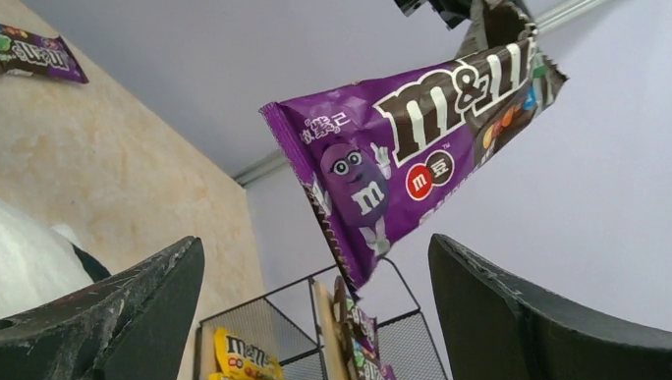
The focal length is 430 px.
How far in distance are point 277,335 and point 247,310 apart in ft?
0.219

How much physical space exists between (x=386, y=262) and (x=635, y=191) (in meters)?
0.392

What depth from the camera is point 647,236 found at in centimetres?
60.4

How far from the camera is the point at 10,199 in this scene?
35.8 centimetres

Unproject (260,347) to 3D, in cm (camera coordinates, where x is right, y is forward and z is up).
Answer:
(-10.1, 56.8, -21.2)

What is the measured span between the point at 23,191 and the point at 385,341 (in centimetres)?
44.7

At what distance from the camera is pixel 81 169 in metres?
0.457

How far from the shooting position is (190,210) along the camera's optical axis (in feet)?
2.082

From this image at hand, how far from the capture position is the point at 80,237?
1.355ft

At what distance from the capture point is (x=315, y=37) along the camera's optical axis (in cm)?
71.8

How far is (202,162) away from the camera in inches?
29.71

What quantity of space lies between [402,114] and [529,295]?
2.33 inches

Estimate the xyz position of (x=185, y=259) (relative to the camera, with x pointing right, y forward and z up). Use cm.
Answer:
(-4.6, 12.8, -2.1)

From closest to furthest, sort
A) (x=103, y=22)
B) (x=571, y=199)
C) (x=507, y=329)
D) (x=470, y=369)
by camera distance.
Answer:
1. (x=507, y=329)
2. (x=470, y=369)
3. (x=103, y=22)
4. (x=571, y=199)

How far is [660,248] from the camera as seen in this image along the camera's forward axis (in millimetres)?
591

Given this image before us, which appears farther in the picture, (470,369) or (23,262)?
(23,262)

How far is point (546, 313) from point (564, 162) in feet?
2.299

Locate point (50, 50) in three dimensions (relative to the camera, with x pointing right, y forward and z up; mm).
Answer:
(-321, 467, 157)

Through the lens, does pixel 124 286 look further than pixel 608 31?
No

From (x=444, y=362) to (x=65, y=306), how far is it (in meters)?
0.591

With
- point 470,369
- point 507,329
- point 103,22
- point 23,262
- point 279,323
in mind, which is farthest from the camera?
point 103,22

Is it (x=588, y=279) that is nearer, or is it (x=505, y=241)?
(x=588, y=279)

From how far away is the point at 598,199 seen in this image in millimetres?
652
